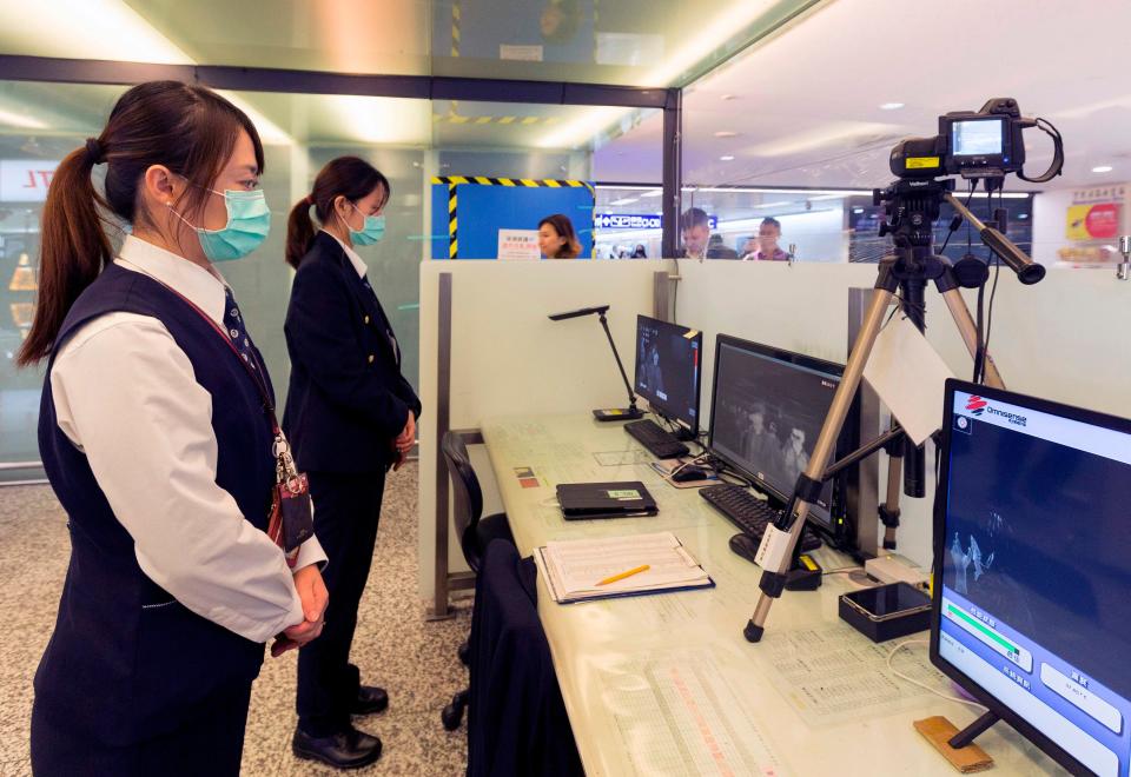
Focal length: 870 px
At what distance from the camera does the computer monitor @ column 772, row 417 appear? The distance between the lens and the computer monitor @ column 772, row 417 is 1.75m.
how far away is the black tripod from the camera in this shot The black tripod sits 1.34m from the camera.
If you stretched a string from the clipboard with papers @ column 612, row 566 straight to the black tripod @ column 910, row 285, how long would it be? The distance separating the clipboard with papers @ column 612, row 566 and the black tripod @ column 910, row 285 is roughly 0.70m.
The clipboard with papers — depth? The camera sees the clipboard with papers at a depth of 1.58m.
